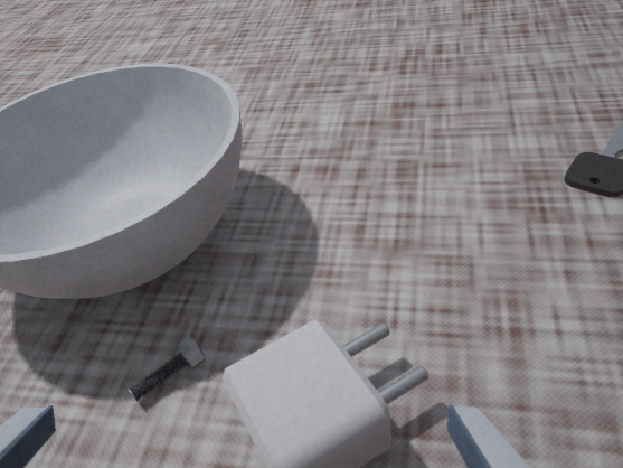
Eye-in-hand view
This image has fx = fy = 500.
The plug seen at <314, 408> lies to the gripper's right.
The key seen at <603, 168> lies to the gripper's right.
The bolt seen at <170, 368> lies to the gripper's left.
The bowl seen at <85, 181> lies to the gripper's left.
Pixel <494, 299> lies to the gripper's right.
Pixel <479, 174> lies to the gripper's right.
